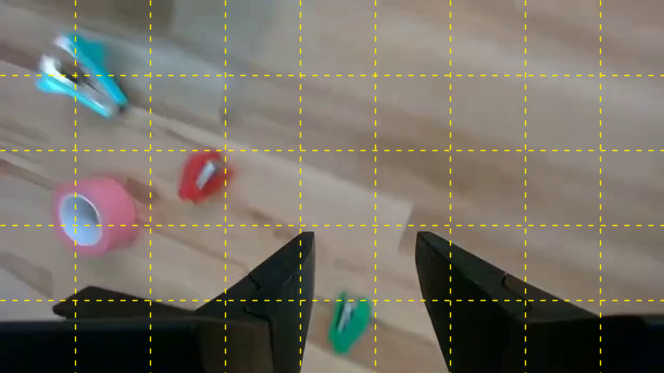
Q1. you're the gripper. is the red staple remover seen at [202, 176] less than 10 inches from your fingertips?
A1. yes

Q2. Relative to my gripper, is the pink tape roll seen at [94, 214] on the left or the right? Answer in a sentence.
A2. Relative to the gripper, the pink tape roll seen at [94, 214] is on the left.

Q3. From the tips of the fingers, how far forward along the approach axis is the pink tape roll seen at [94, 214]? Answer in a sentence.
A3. Along the tool axis, the pink tape roll seen at [94, 214] sits beyond the tool tip by 5.8 inches.

